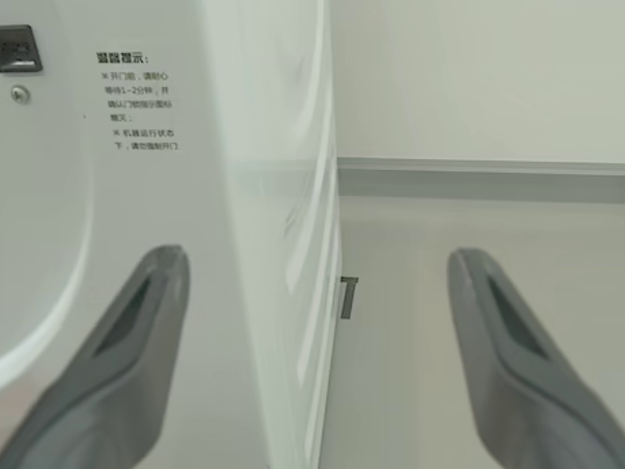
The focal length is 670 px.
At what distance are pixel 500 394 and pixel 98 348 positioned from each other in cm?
5.0

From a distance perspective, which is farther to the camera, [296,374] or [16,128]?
[296,374]

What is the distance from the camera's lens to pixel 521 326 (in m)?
0.09

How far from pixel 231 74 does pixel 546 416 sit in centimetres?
23.1

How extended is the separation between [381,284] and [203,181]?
1.945ft

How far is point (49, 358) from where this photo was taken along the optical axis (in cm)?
36.2

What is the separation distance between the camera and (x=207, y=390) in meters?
0.37

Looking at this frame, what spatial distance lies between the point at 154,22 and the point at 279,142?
0.505 ft

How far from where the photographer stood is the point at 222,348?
1.156 feet

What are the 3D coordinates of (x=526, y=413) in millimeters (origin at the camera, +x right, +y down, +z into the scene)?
(24, 20, 77)

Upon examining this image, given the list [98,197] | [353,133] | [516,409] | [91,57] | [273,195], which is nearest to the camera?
[516,409]

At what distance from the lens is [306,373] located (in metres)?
0.53

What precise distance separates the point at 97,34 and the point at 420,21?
659 millimetres

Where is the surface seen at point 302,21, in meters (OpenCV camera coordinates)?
(-0.009, -0.156, 0.484)

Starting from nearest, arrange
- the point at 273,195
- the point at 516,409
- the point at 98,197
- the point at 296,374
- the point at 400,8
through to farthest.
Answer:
the point at 516,409
the point at 98,197
the point at 273,195
the point at 296,374
the point at 400,8

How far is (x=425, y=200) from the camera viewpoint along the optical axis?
3.354 ft

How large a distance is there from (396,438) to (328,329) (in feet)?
0.41

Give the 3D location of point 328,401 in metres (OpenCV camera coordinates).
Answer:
(0.014, 0.174, 0.710)

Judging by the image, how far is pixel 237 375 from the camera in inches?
14.34

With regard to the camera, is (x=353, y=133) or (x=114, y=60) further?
(x=353, y=133)

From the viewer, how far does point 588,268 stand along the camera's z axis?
2.874 ft

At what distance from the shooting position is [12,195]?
32.9cm

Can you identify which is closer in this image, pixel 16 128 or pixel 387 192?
pixel 16 128
